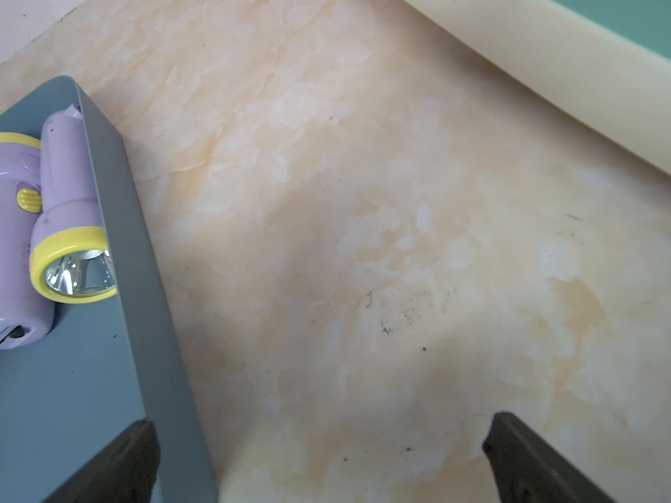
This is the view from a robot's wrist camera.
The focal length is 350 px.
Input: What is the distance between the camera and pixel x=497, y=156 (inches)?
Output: 6 inches.
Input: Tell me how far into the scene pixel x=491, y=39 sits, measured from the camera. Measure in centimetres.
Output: 14 centimetres.
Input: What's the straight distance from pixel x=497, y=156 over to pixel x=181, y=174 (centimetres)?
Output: 18 centimetres.
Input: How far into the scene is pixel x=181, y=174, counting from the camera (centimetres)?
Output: 22 centimetres.
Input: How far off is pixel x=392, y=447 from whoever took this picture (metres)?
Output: 0.14 metres.
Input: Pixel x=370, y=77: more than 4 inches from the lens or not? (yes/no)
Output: Yes.
